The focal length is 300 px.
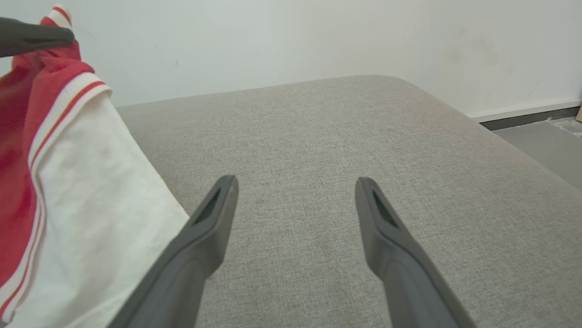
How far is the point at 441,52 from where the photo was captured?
0.77 metres

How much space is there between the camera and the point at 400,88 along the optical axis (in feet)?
1.49

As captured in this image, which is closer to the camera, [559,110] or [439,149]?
[439,149]

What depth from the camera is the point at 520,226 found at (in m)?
0.22

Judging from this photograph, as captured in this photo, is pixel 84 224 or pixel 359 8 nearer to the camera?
pixel 84 224

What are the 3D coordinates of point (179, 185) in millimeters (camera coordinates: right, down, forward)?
(-98, 19, 269)

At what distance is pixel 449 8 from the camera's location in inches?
27.67

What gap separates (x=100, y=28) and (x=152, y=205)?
59.2 centimetres

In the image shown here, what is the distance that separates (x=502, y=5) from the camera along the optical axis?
72.2 centimetres

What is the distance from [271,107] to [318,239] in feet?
0.72

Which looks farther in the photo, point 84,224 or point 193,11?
point 193,11

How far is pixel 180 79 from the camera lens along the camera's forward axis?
2.262 feet

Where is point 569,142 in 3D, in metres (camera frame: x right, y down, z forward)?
(0.882, -0.065, 0.906)

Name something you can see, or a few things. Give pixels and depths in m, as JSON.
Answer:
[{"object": "garment", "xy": [86, 198], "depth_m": 0.174}]

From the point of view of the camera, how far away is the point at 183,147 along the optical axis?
31.9cm

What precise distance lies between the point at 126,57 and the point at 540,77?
1.16 metres

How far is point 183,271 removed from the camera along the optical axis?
0.07 meters

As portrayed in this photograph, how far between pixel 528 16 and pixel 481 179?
79.3 centimetres
